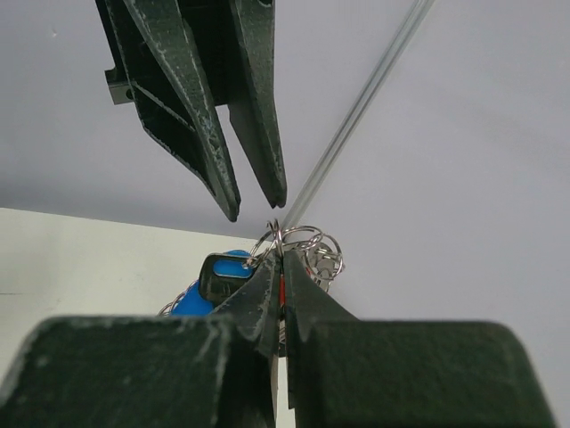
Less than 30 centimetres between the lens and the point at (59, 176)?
no
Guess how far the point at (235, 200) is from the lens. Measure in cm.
13.2 centimetres
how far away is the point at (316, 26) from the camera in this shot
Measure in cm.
73.8 centimetres
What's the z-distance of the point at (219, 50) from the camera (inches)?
6.2 inches
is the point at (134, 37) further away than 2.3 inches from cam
yes
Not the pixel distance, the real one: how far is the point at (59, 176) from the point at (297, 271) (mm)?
741 millimetres
